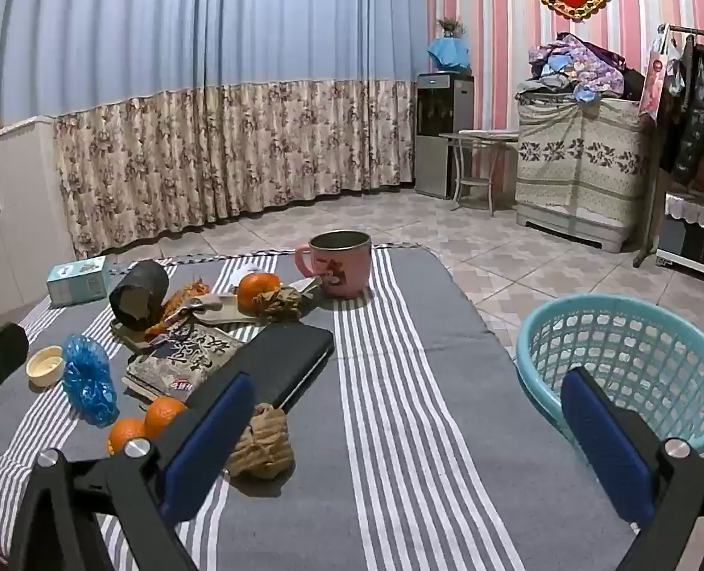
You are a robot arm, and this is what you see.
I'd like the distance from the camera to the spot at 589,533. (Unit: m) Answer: 0.159 m, roughly.
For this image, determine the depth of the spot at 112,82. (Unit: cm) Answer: That's 170.7 cm.
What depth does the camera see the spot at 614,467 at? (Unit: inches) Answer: I'd say 2.4 in.
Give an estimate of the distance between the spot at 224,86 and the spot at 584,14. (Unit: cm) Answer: Somewhere around 249.5 cm.
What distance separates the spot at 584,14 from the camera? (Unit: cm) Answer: I'd say 162.7 cm.
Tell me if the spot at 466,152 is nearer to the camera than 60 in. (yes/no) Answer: No.
